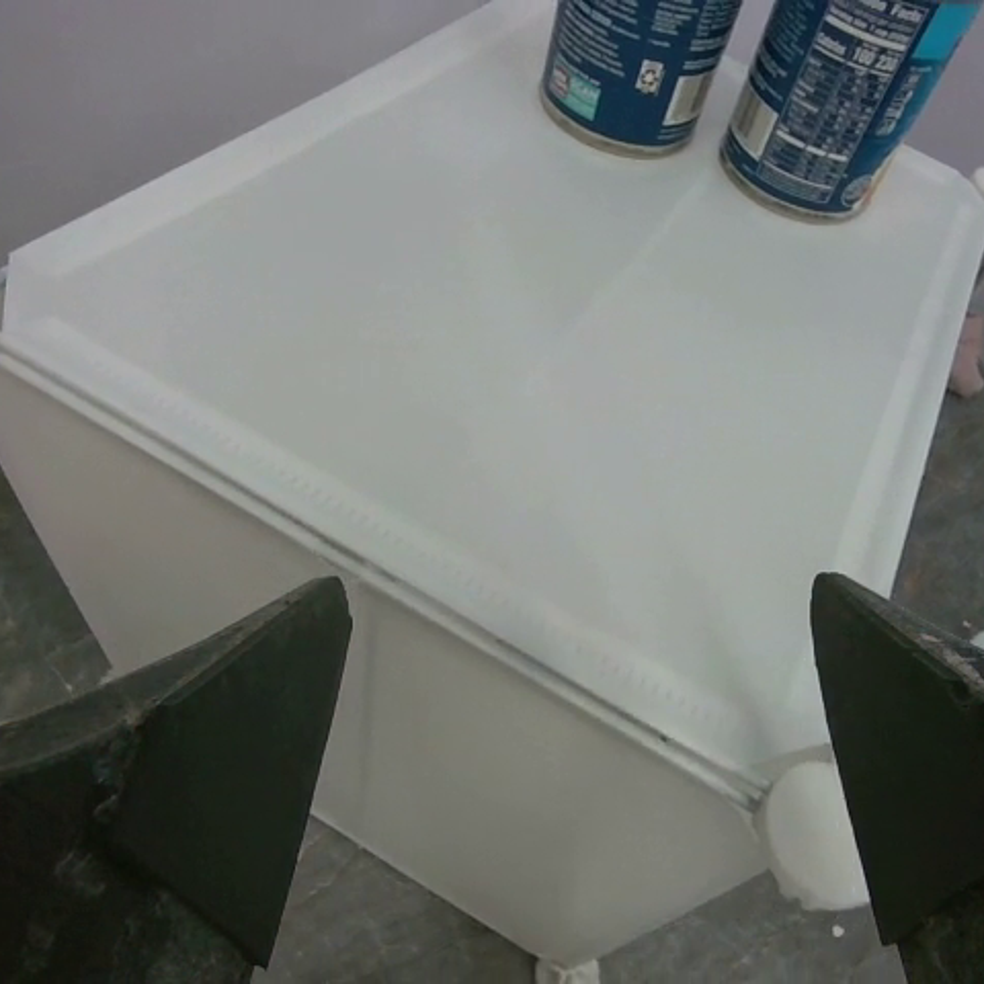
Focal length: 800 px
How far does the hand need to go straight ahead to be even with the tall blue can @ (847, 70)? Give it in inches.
About 10.8 in.
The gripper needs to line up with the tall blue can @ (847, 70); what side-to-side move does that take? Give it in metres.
0.115 m right.
